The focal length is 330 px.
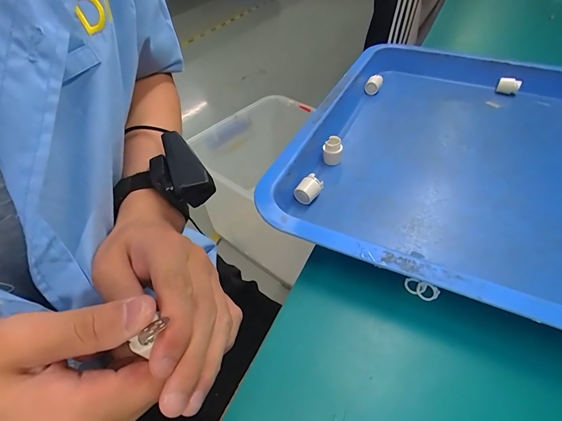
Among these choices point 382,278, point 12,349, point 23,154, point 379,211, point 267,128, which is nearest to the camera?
point 12,349

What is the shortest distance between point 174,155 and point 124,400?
19.2 cm

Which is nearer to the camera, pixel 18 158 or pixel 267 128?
pixel 18 158

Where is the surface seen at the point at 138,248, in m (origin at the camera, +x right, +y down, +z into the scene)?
(-0.090, 0.024, 0.205)

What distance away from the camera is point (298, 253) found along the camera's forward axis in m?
0.98

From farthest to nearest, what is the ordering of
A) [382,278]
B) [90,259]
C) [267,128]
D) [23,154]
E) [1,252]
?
[267,128] > [382,278] > [90,259] > [1,252] > [23,154]

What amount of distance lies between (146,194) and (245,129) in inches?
35.72

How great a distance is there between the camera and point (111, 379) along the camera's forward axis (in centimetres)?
15.1

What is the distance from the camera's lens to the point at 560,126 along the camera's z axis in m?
0.43

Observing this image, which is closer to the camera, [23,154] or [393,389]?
[23,154]

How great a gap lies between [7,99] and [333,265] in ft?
0.76

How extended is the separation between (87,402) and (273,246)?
0.89 meters

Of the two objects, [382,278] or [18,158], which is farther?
[382,278]

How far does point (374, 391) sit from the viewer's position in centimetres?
28.6

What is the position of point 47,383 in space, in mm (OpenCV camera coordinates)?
(-101, 76, 142)

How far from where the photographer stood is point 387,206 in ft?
1.04

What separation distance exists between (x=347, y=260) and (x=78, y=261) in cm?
20.3

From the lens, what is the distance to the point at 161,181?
0.27 meters

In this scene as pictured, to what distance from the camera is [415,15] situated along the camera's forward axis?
111.3cm

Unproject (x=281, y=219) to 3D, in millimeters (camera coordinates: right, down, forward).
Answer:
(0, 8, 262)

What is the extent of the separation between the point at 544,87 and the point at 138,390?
0.61 m

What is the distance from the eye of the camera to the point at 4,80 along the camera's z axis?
15.5cm

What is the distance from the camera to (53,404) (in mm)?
137
